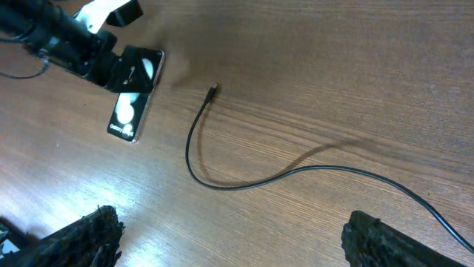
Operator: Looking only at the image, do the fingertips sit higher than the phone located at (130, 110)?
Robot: no
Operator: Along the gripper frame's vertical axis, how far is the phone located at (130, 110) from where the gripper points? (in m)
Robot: 0.068 meters down
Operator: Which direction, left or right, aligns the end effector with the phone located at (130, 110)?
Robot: left
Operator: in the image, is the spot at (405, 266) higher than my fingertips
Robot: no
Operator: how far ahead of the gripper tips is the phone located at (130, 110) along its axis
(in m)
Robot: 0.323 meters
